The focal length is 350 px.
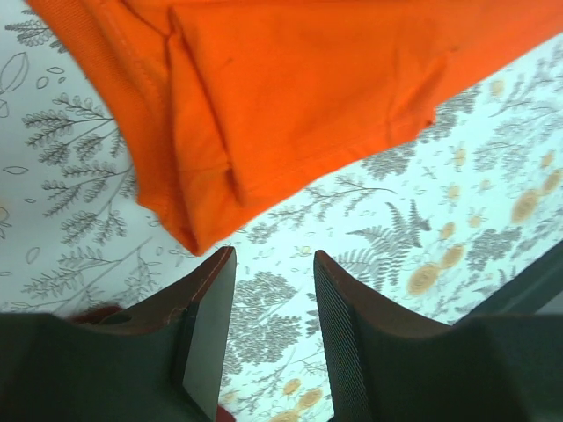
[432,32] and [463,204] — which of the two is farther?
[463,204]

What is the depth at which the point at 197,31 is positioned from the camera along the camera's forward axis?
166 millimetres

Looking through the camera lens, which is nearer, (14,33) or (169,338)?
(169,338)

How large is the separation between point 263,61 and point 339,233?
153 millimetres

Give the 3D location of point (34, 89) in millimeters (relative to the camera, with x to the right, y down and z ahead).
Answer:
(-116, -61, 165)

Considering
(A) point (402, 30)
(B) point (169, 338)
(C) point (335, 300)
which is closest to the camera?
(B) point (169, 338)

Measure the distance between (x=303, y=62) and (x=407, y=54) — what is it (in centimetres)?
6.8

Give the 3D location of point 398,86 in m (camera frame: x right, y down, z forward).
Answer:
(0.077, -0.080, 0.215)

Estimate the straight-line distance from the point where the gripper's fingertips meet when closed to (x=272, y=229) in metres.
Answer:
0.11

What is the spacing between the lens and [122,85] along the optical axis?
0.575ft

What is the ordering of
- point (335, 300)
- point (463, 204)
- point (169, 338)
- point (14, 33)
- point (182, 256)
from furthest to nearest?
point (463, 204)
point (182, 256)
point (14, 33)
point (335, 300)
point (169, 338)

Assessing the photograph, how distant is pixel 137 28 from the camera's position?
0.16 metres

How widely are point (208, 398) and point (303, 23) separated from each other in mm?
180

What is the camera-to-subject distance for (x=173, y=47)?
170 mm

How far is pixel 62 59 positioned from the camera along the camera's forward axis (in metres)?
0.16

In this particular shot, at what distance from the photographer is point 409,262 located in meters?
0.34

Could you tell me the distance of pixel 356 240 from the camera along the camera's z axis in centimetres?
29.6

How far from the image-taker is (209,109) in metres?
0.18

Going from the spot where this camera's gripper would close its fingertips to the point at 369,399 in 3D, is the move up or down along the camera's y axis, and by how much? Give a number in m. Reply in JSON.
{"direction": "down", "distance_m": 0.017}

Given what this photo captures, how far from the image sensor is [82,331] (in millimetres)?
40

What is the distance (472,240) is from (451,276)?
46mm

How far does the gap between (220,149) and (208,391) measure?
12.4 cm

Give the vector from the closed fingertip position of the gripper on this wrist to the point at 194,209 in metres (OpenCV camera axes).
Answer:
(-0.043, -0.021, 0.045)

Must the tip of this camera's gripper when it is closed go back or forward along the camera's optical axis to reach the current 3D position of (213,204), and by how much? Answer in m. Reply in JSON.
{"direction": "forward", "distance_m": 0.052}

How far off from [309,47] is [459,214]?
23.9 cm

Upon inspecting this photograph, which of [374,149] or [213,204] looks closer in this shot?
[213,204]

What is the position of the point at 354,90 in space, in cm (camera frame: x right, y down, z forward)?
(4.9, -7.5, 20.8)
